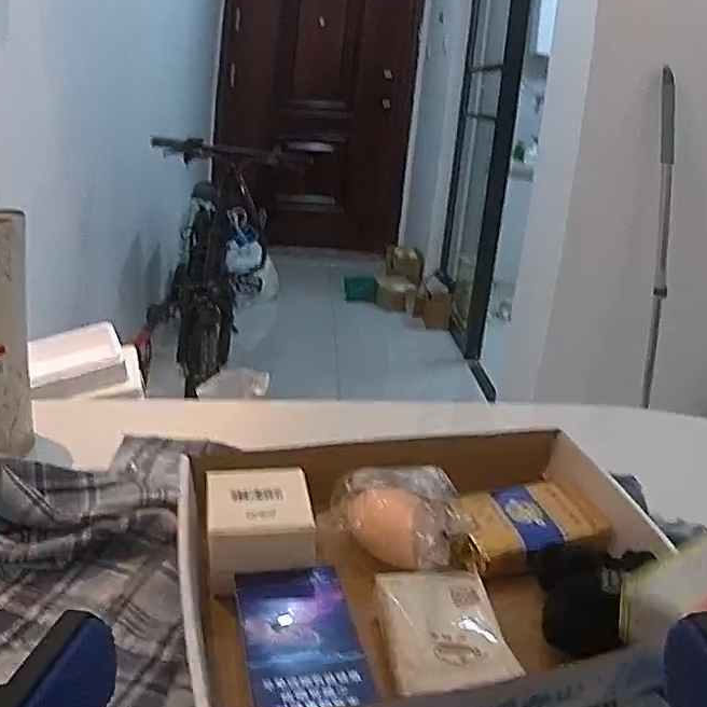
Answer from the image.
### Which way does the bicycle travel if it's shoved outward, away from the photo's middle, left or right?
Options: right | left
left

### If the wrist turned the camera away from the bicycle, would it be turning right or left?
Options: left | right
right

